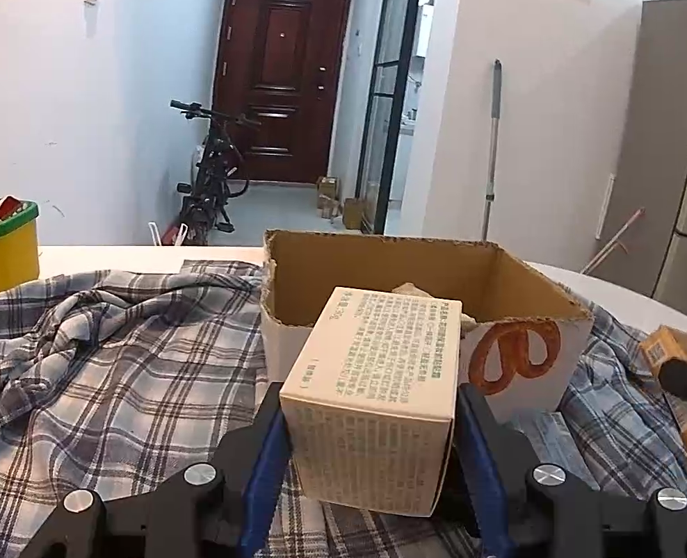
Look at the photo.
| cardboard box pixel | 416,271 |
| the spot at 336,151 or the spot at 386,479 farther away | The spot at 336,151 |
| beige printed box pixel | 375,404 |
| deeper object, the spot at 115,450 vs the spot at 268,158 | The spot at 268,158 |
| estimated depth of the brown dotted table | No brown dotted table in view |
